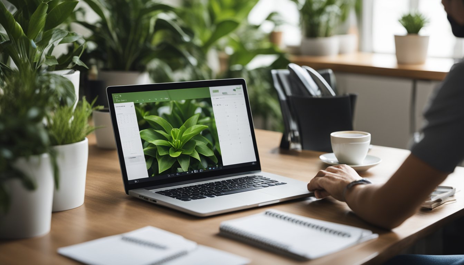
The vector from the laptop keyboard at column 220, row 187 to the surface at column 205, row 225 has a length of 18 cm.
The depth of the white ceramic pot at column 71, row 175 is 150 cm.
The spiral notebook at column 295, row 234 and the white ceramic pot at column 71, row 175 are 43 cm apart.
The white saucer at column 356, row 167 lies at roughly 177 cm from the camera.
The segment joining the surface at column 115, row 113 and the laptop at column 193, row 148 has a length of 18 cm.
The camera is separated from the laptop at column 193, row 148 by 167 cm.
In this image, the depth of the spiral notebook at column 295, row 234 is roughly 137 cm.
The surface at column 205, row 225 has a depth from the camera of 144 cm.
